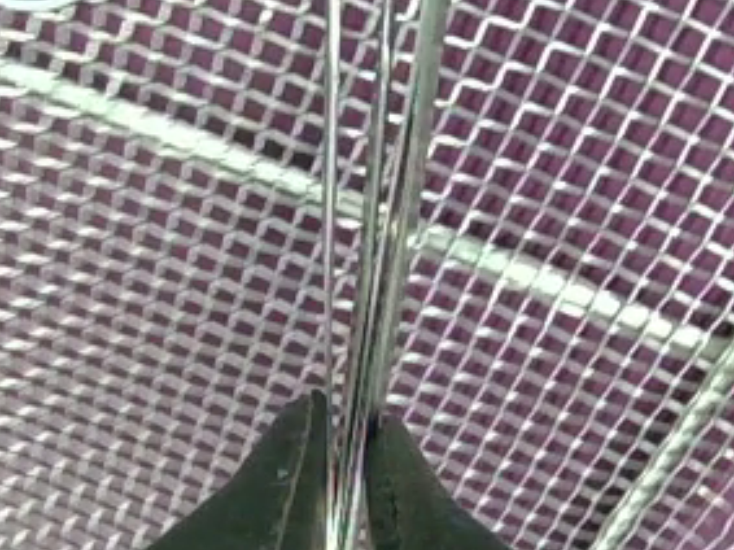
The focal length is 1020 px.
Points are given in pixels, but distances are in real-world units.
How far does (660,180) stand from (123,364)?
10.3cm

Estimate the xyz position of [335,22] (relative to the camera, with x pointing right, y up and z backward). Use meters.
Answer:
(-0.005, 0.037, -0.151)

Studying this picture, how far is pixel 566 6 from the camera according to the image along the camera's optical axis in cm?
14.6

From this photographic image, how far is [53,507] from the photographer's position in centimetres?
21.7

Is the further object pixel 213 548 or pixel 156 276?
pixel 156 276

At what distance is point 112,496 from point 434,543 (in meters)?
0.135

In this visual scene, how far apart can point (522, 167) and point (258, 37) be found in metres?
0.045

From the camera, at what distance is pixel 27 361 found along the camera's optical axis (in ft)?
0.642

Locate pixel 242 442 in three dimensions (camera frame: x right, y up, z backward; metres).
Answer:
(-0.024, -0.033, -0.199)

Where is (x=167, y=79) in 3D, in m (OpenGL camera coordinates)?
(-0.032, 0.031, -0.162)

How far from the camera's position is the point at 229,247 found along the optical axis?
17.6 cm

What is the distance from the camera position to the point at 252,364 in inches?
7.41

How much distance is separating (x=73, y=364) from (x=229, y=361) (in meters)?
0.031

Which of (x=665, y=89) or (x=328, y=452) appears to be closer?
(x=328, y=452)

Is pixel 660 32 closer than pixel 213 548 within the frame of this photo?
No

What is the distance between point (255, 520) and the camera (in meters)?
0.099

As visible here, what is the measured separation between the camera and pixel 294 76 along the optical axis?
0.158 metres

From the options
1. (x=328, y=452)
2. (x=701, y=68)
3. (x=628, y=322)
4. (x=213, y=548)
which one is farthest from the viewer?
(x=628, y=322)

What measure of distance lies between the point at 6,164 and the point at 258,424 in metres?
0.067

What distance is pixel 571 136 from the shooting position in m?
0.158

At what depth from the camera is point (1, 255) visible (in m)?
0.184

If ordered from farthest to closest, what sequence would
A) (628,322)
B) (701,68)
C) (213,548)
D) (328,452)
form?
(628,322) → (701,68) → (328,452) → (213,548)

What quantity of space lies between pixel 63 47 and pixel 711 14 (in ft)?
0.322
